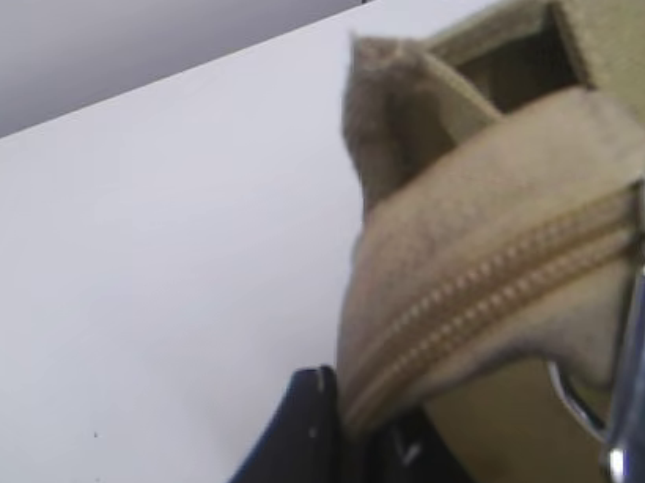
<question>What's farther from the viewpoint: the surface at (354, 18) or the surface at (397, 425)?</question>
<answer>The surface at (354, 18)</answer>
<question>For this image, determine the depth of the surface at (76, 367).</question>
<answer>~30.0 cm</answer>
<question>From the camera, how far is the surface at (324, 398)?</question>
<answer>~10.6 cm</answer>
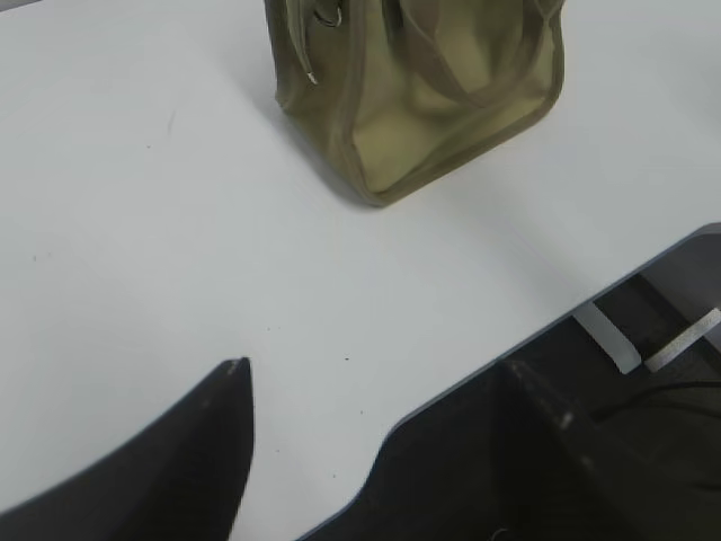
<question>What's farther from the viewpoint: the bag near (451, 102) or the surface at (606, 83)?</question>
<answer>The surface at (606, 83)</answer>
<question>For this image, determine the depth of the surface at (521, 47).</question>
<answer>~41.3 cm</answer>
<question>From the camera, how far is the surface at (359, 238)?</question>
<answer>~41.8 cm</answer>
